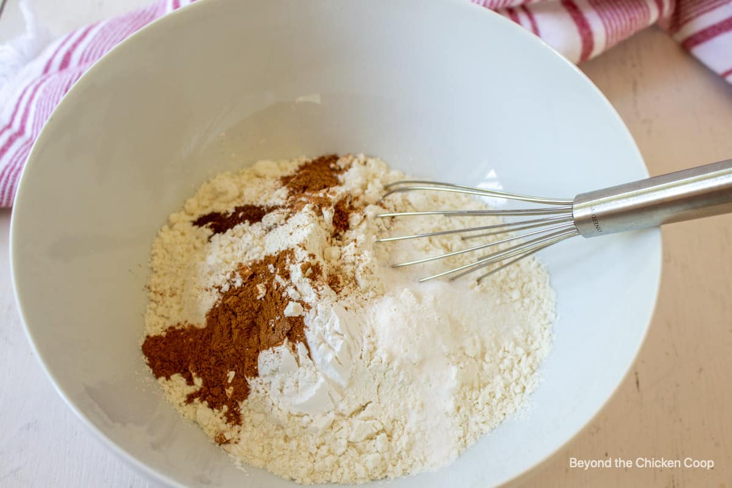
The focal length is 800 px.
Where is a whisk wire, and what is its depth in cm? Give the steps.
Pixel: (537, 238)
Edge pixels: (377, 215), (578, 231)
Apparent size = √((578 - 377)² + (231 - 215)²) = 202 px
Actual size ≈ 8.5 cm
Depth = focal length × actual size / apparent size = 800 × 8.5 / 202 = 33.7 cm
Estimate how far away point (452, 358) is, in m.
0.330
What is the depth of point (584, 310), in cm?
33.3
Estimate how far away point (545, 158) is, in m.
0.359
